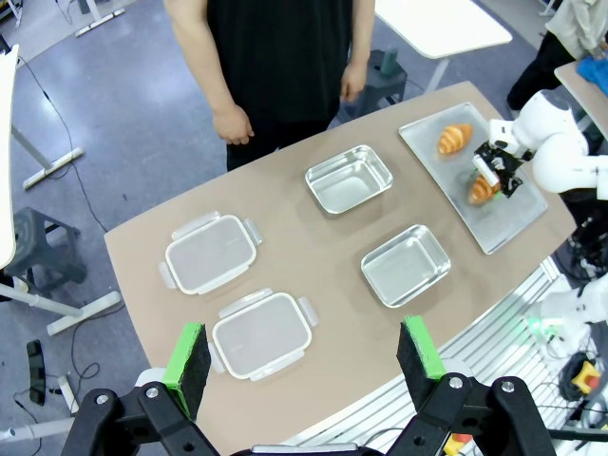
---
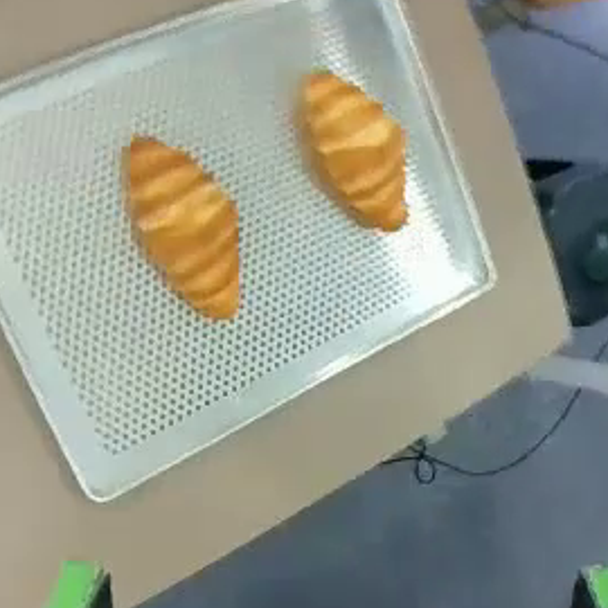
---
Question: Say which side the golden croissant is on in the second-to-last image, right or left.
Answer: right

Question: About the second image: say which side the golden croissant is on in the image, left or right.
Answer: left

